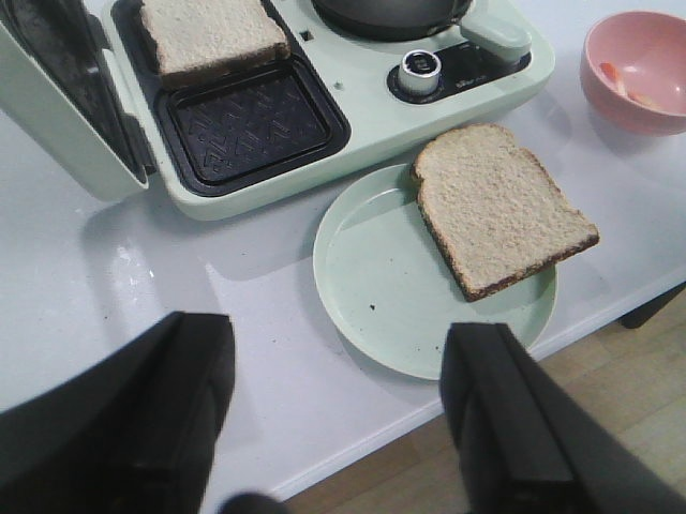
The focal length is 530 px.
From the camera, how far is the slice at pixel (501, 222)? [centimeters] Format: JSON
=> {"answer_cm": 42.7}
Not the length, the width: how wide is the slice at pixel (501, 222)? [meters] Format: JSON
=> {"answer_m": 0.109}
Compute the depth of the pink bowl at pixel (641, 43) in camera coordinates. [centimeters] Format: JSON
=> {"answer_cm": 51.8}
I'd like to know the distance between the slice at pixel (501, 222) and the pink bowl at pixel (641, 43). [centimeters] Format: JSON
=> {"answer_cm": 25.6}
